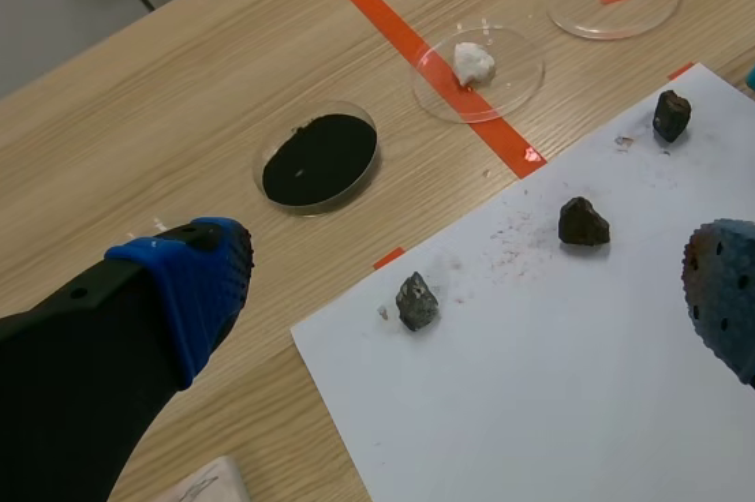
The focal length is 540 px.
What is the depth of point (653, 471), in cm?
23.1
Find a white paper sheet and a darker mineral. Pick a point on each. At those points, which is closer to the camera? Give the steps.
White paper sheet: pixel (559, 420), depth ≈ 25.0 cm
Darker mineral: pixel (580, 227), depth ≈ 27.9 cm
Comparison: 25.0 < 27.9
Closer: white paper sheet
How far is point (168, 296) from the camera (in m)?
0.09
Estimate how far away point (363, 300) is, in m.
0.30
